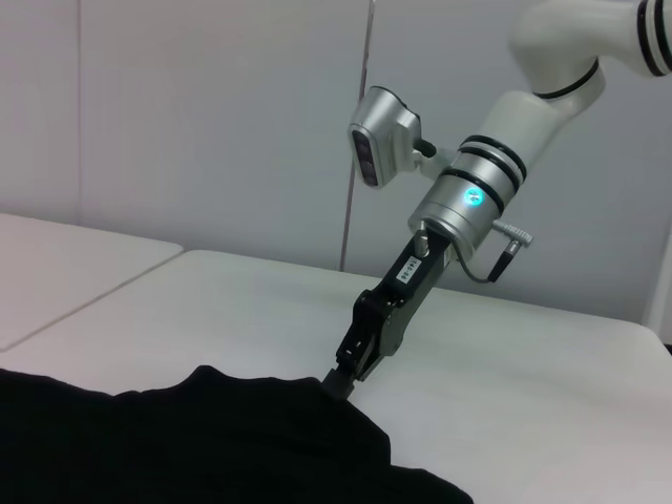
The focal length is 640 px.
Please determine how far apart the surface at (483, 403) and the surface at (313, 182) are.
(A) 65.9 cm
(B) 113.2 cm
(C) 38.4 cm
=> (C)
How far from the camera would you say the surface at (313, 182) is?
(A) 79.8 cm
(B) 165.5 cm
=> (A)
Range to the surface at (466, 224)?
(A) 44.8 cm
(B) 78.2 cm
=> (A)
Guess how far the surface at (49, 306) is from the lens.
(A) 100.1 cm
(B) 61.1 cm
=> (B)
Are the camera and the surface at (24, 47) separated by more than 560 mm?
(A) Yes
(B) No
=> (A)
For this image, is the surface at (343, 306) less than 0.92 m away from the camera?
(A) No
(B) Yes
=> (B)
